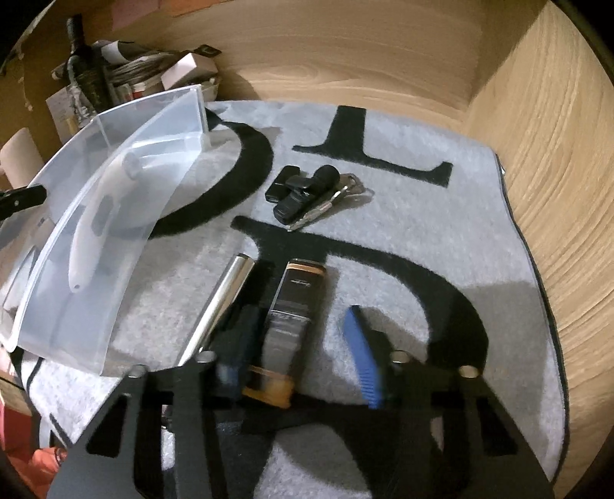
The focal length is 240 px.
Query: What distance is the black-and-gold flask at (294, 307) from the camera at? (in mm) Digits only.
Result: 116
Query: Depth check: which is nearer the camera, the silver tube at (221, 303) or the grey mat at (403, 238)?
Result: silver tube
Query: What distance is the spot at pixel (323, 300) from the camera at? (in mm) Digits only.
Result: 130
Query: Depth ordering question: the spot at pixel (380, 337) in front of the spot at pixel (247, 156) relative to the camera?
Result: yes
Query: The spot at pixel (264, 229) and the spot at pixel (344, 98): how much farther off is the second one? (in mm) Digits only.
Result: 163
